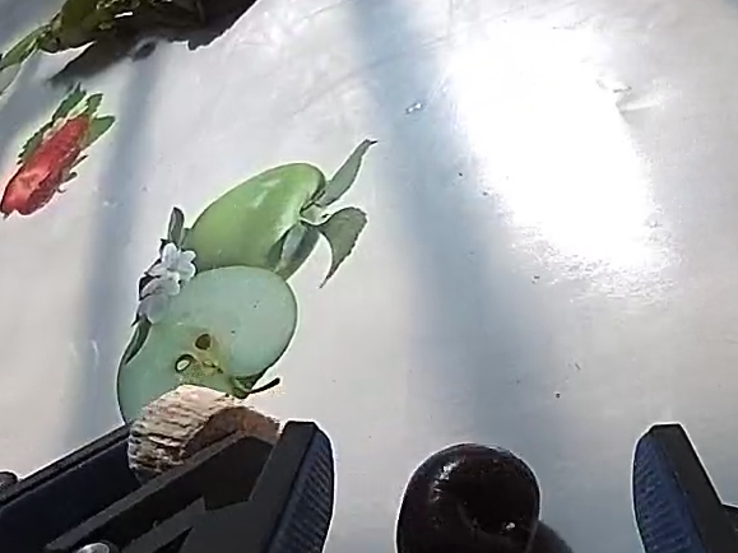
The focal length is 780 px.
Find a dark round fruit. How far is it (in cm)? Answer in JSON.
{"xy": [468, 521], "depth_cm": 11.7}
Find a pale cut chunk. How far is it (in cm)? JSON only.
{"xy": [185, 430], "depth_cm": 15.0}
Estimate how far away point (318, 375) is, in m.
0.17
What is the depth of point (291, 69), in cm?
25.9
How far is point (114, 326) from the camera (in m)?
0.22
